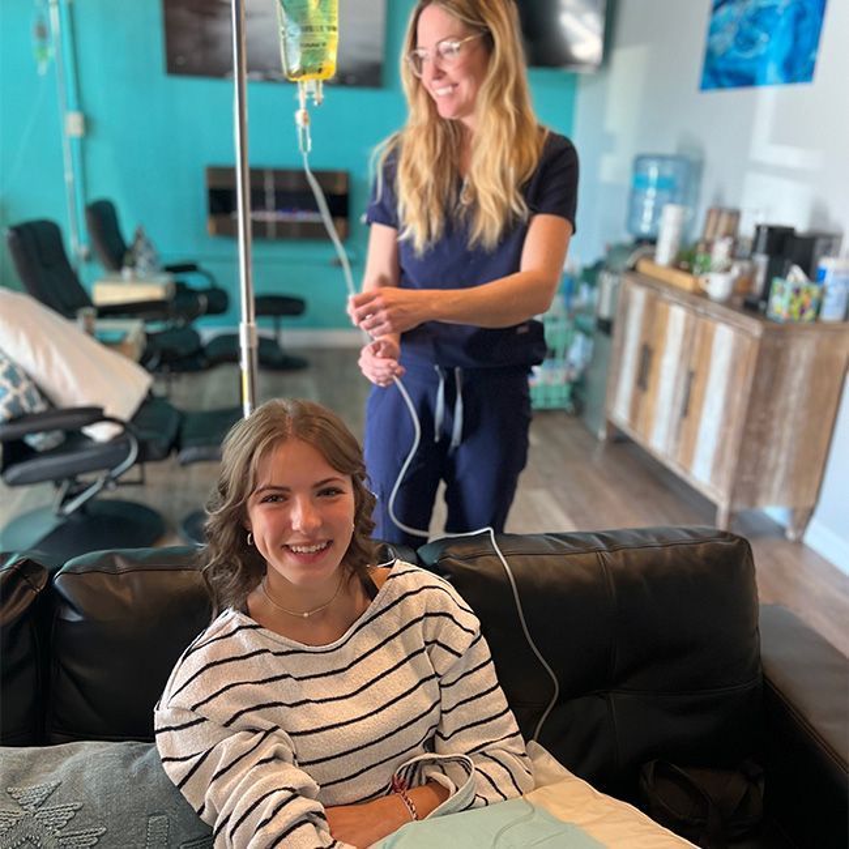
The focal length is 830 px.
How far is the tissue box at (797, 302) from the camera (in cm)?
273.0
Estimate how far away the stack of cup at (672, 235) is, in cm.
342.7
